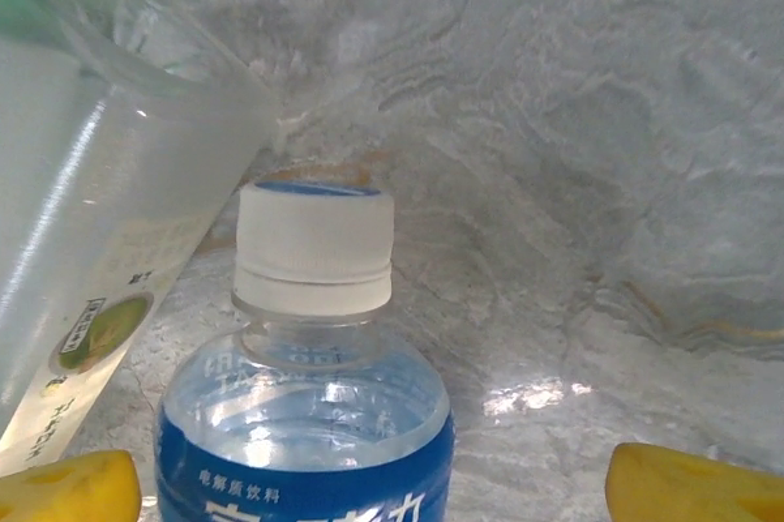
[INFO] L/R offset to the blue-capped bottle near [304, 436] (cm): left: 1.2
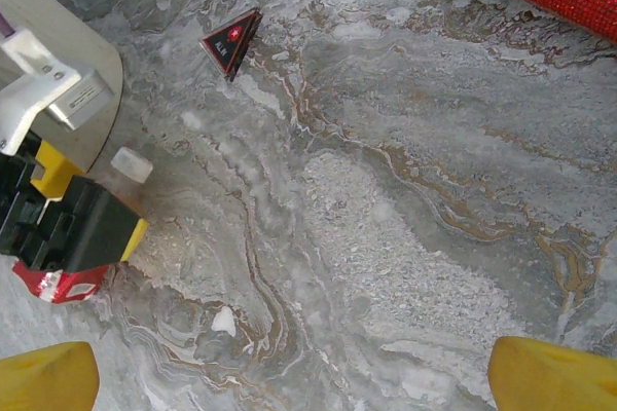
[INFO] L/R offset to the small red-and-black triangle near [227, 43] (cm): left: 5.3
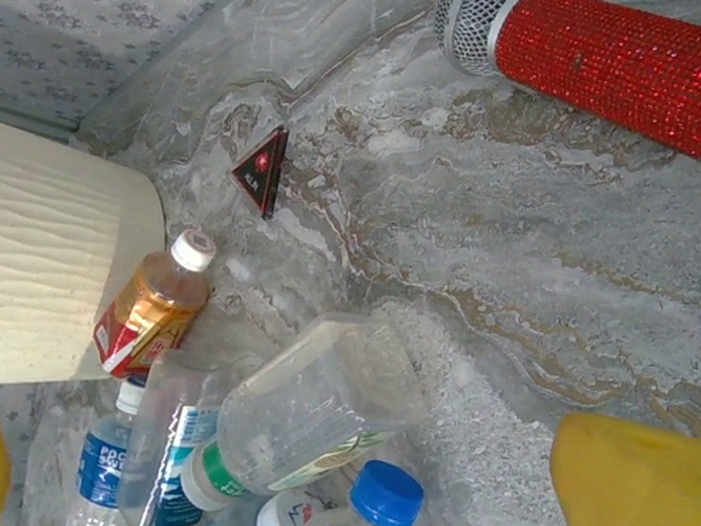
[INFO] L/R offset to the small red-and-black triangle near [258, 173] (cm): left: 1.1
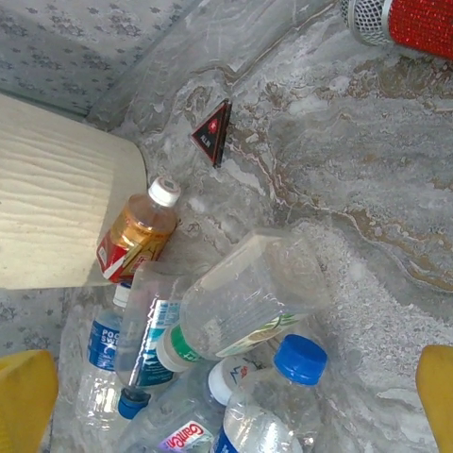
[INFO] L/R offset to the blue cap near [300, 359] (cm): right: 3.9
